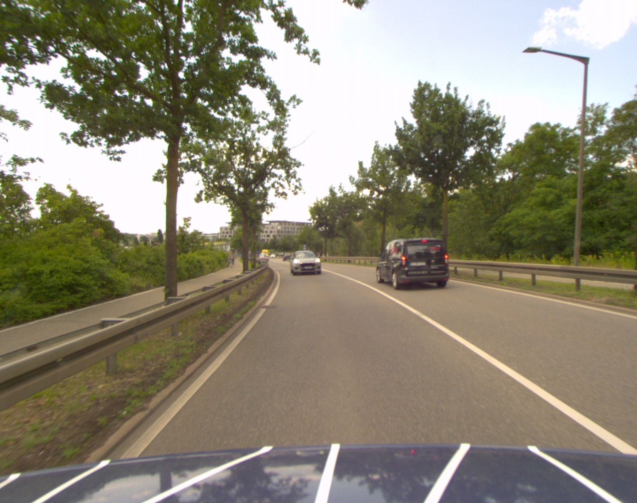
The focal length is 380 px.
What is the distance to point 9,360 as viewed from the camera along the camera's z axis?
6031 mm

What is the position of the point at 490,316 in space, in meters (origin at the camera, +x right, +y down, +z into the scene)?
(3.91, 1.47, 8.47)

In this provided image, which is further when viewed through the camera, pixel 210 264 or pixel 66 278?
pixel 210 264

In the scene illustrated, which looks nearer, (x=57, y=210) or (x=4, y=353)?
(x=4, y=353)

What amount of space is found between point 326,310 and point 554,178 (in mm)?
26059

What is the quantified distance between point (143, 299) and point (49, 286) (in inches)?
143

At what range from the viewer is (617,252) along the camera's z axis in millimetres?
22244

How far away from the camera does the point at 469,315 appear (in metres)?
8.71

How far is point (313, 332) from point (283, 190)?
1546cm

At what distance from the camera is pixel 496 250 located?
116ft

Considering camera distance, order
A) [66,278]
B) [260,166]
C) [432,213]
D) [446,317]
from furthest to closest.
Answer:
[432,213] → [260,166] → [66,278] → [446,317]

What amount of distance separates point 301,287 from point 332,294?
11.5 feet

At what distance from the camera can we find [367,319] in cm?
890

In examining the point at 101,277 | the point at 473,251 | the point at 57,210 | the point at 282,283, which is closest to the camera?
the point at 101,277

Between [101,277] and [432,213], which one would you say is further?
[432,213]

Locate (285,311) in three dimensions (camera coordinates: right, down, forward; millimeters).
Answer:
(-857, 1625, 10449)

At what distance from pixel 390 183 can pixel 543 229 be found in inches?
448

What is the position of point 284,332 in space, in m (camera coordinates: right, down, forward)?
(-0.66, 1.64, 7.84)

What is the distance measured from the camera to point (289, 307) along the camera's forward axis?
10.9 metres

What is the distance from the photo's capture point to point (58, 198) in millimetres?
14362

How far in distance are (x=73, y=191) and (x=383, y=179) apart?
2159 centimetres

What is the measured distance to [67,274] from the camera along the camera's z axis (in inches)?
395

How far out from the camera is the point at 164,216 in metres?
7.91
